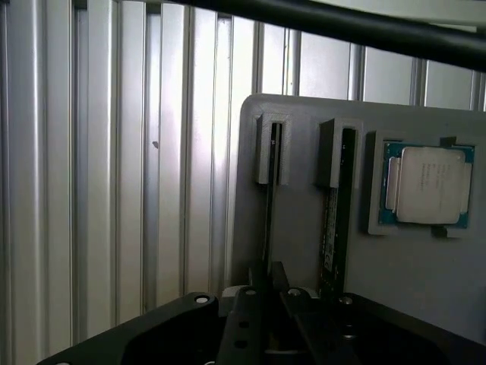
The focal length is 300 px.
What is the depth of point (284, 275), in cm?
13.4
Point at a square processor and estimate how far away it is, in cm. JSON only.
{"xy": [426, 186], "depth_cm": 16.2}
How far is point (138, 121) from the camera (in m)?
0.172
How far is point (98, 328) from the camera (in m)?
0.176
